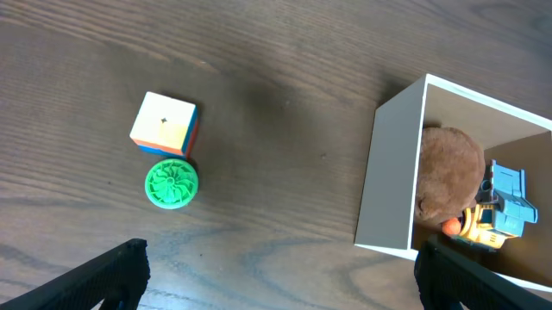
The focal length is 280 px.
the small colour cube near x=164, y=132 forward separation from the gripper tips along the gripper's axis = 0.182 metres
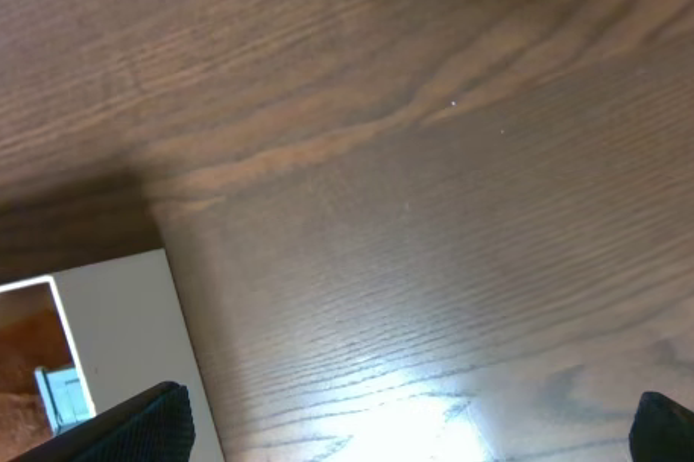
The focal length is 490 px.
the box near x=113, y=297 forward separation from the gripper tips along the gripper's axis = 0.178 metres
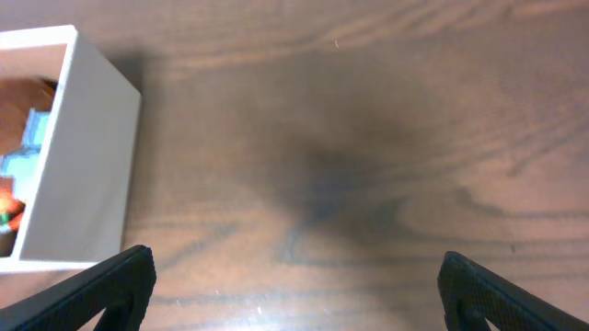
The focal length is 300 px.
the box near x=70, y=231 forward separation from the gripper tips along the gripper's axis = 0.106 metres
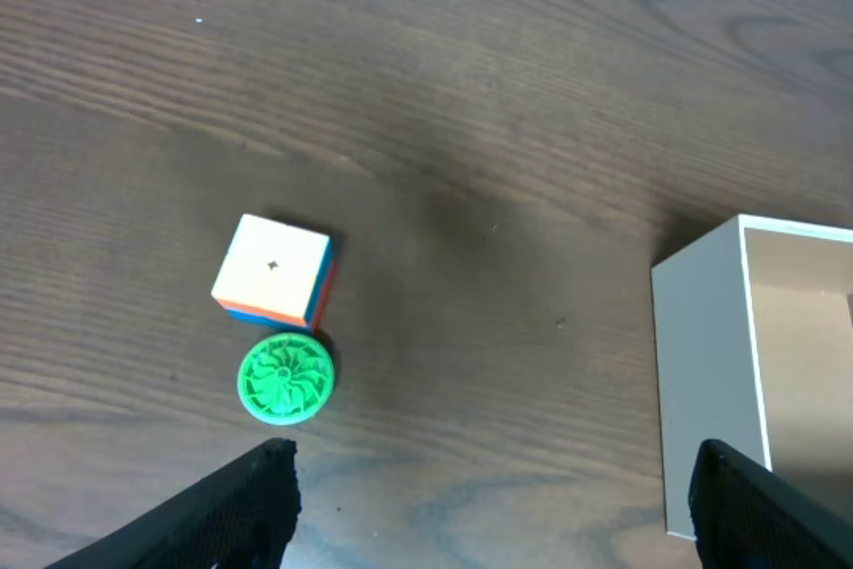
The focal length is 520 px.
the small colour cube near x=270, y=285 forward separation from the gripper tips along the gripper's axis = 0.177 metres
